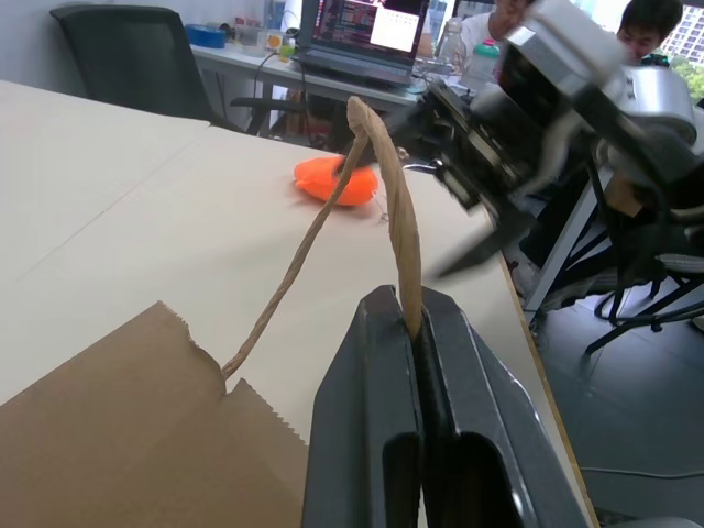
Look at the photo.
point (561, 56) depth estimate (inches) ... 7.1
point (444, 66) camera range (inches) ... 51.2
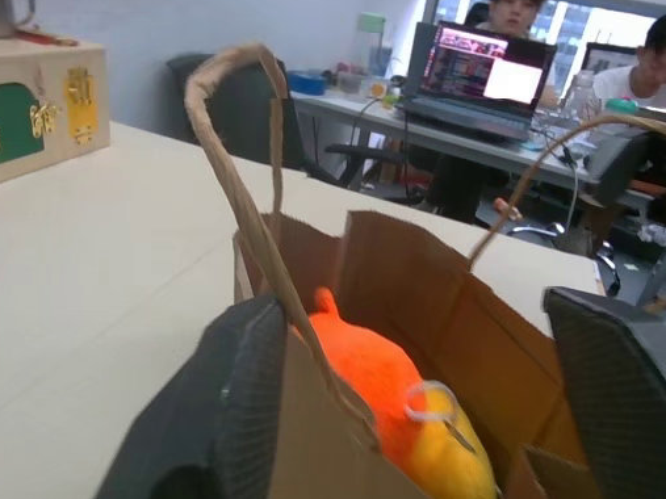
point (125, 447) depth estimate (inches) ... 2.5
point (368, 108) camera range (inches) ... 49.7
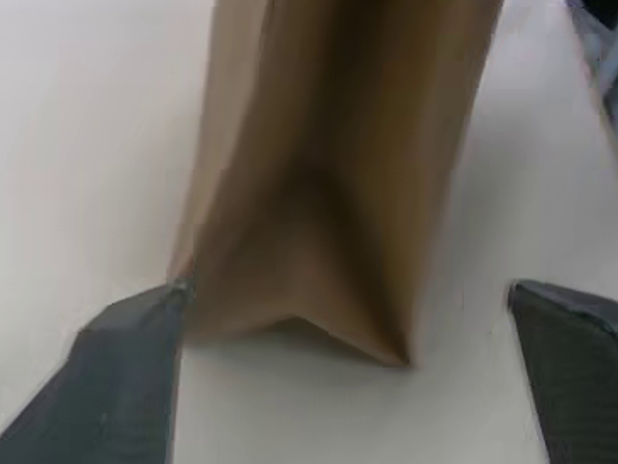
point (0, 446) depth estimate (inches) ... 2.4
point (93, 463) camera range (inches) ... 2.3
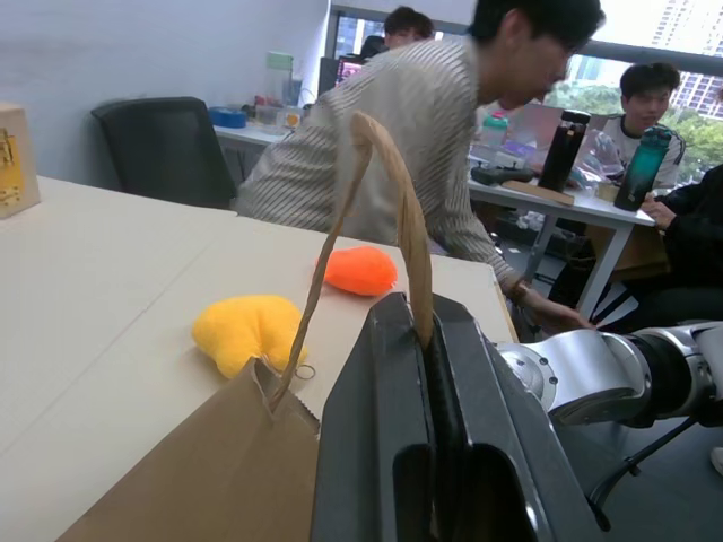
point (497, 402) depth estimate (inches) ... 2.5
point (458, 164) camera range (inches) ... 34.6
